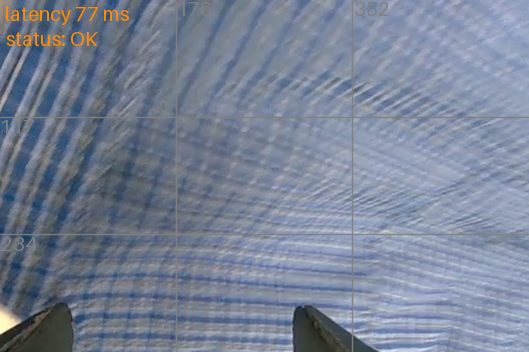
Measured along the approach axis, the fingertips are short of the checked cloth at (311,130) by 8.2 cm.
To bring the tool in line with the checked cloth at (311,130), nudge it right.
